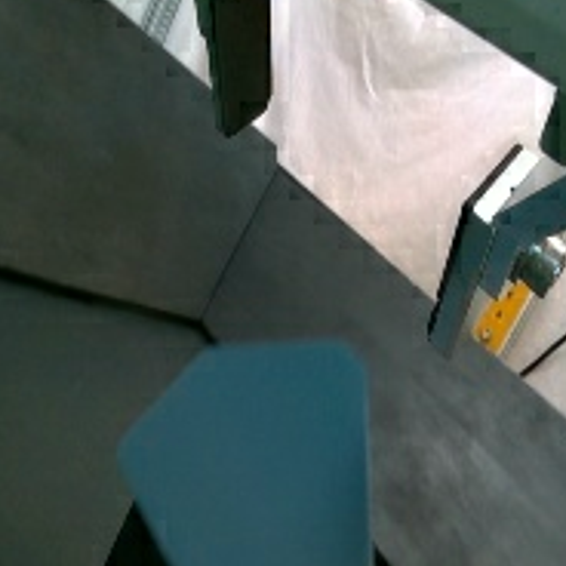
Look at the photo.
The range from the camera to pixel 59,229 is thirty-eight centimetres.
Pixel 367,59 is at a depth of seventy-four centimetres.
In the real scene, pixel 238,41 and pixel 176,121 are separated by thirty-seven centimetres, point to point.
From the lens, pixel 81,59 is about forty-one centimetres away.
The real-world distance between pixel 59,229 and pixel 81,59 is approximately eleven centimetres.
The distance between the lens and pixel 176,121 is fifty centimetres.
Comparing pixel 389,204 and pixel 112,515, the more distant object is pixel 389,204.
